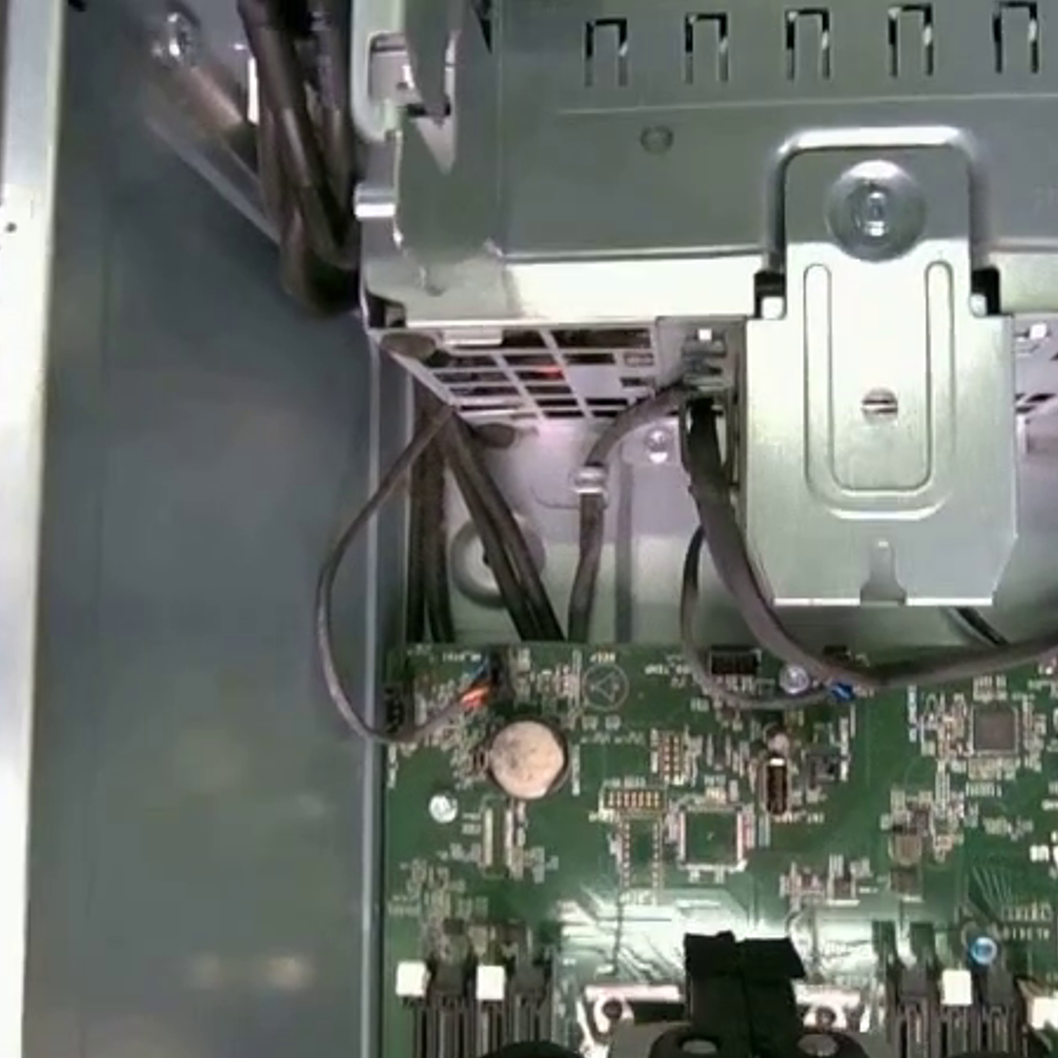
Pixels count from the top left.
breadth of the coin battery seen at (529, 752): 2.1 cm
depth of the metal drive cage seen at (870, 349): 16.8 cm
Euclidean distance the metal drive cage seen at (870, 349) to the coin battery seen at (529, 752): 13.6 cm
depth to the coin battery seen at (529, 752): 24.5 cm
